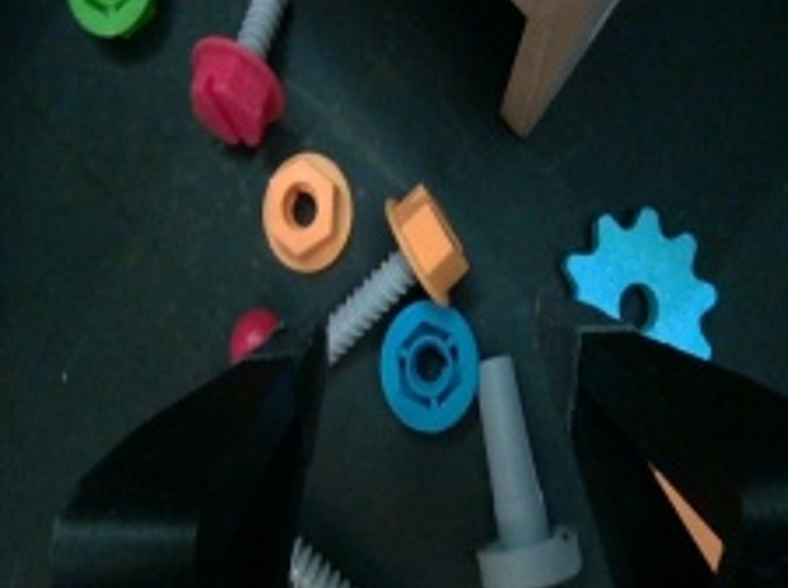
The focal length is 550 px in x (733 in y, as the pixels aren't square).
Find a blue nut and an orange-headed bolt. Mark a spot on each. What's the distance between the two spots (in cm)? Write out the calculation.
Blue nut: pixel (429, 362), depth ≈ 17.1 cm
Orange-headed bolt: pixel (429, 239), depth ≈ 14.9 cm
Difference in the image plane ≈ 2.8 cm
Depth difference = 17.1 - 14.9 = 2.2 cm
Distance = √(difference in the image plane² + depth difference²) = √(2.8² + 2.2²) = 3.6 cm
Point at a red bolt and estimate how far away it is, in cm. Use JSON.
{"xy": [225, 71], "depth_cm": 15.3}
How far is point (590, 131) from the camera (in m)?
0.18
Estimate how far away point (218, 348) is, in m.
0.17
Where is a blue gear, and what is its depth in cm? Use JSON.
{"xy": [653, 281], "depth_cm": 17.1}
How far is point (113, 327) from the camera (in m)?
0.17
